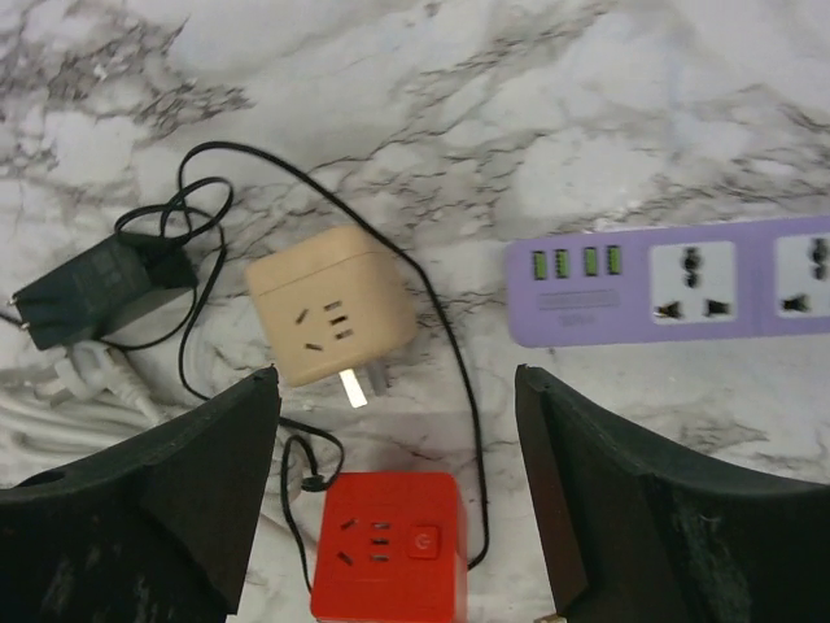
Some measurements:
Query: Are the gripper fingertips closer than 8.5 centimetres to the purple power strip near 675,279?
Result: No
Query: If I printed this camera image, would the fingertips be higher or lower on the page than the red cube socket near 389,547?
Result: Higher
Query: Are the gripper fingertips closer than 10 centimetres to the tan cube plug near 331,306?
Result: Yes
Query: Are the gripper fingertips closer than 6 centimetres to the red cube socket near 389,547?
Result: No
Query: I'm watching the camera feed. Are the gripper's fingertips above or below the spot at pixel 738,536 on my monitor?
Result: Above
